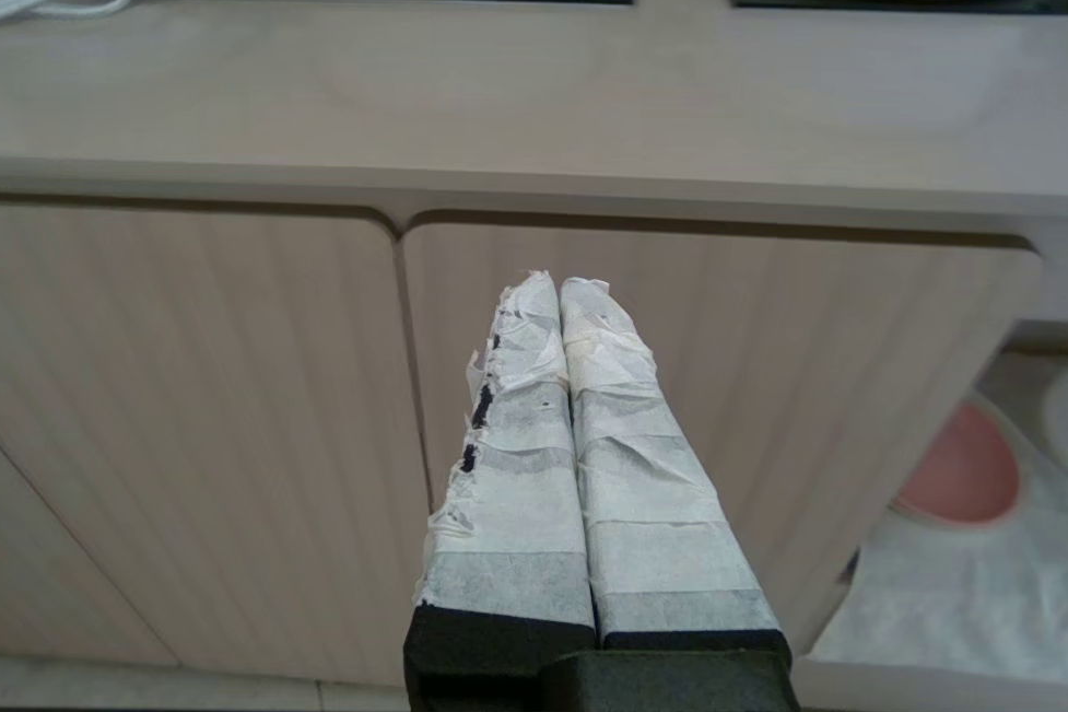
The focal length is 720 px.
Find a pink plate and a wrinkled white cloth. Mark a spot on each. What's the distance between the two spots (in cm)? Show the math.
Pink plate: pixel (961, 493), depth: about 76.0 cm
Wrinkled white cloth: pixel (1048, 597), depth: about 73.7 cm
Offset across the image: about 12.9 cm
Depth offset = 76.0 - 73.7 = 2.3 cm
Straight-line distance = sqrt(offset across the image^2 + depth offset^2) = sqrt(12.9^2 + 2.3^2) = 13.1 cm
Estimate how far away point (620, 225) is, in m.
0.440
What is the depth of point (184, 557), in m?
0.801
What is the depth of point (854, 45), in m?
0.552
